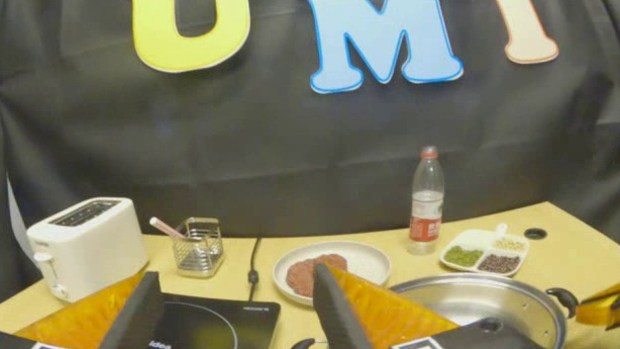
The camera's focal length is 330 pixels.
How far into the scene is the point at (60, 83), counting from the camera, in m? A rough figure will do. 0.66 m
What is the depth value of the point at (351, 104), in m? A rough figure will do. 0.71 m
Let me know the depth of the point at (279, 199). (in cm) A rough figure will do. 77 cm
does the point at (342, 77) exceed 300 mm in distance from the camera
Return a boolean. True
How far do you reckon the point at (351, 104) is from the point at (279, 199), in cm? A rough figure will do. 30 cm
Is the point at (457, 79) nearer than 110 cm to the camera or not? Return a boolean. True
